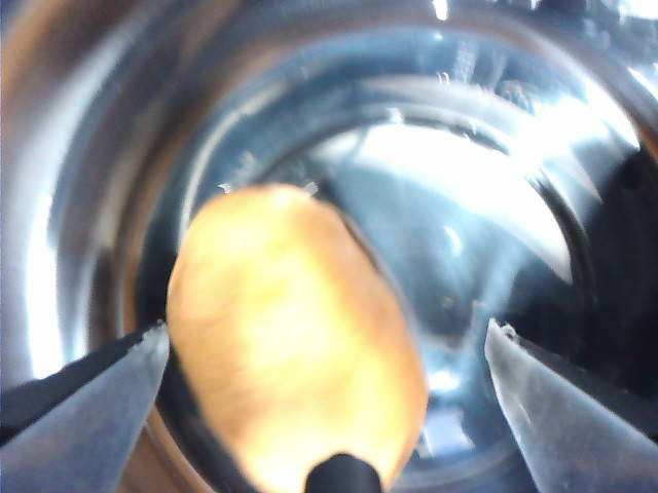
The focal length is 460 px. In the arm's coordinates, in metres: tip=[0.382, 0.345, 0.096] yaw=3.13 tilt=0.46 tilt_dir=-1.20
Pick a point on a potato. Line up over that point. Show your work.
Potato: at (293, 340)
Going straight down, the gripper lands at: (336, 334)
Error right in the picture ≈ -0.003 m
Error up in the picture ≈ 0.004 m
Picture right, in the arm's axes = (cos(yaw), sin(yaw)) = (cos(3.13), sin(3.13)) = (-1.000, 0.012)
Picture up, in the arm's axes = (-sin(yaw), cos(yaw)) = (-0.012, -1.000)
Move = error right * picture right + error up * picture up = -0.003 * (-1.000, 0.012) + 0.004 * (-0.012, -1.000) = (0.003, -0.004) m
New position = tip + move = (0.382, 0.345) + (0.003, -0.004) = (0.385, 0.341) m
Length of the move = sqrt(0.003^2 + (-0.004)^2) = 0.005 m
Lined up to begin with (within 0.02 m)? 0.005 < 0.02, so yes
